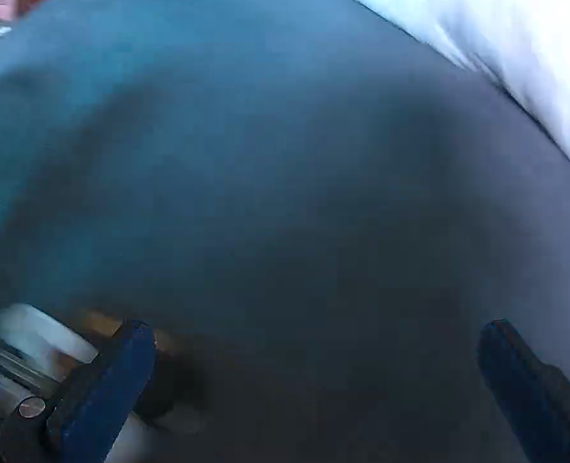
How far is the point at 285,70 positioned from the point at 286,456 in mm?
300

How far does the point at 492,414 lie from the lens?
0.483ft

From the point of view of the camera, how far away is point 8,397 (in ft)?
0.585

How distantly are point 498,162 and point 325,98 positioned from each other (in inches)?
5.59

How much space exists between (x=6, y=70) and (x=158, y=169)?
51.2 cm

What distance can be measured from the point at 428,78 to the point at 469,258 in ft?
0.565

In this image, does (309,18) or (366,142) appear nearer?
(366,142)

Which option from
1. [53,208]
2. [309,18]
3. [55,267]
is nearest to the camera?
[55,267]

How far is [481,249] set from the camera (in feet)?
0.647

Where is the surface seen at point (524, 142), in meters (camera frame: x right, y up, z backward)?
(0.167, 0.061, -0.235)

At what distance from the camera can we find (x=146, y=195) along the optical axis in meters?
0.269

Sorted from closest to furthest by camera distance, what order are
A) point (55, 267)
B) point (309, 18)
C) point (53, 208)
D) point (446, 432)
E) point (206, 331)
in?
point (446, 432)
point (206, 331)
point (55, 267)
point (53, 208)
point (309, 18)

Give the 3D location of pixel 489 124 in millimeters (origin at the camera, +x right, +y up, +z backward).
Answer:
(148, 77, -251)

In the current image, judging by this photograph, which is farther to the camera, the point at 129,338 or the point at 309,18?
the point at 309,18

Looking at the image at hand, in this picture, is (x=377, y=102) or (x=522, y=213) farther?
(x=377, y=102)

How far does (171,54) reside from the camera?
39.5 centimetres

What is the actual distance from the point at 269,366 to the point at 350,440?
53 millimetres

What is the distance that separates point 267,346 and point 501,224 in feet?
0.482

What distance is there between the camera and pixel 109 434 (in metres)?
0.079

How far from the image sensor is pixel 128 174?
0.938 feet

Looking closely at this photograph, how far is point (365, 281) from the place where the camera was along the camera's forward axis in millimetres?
202

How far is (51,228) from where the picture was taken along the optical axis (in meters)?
0.268

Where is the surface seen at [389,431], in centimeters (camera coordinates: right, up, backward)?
(4.5, -9.0, -15.5)
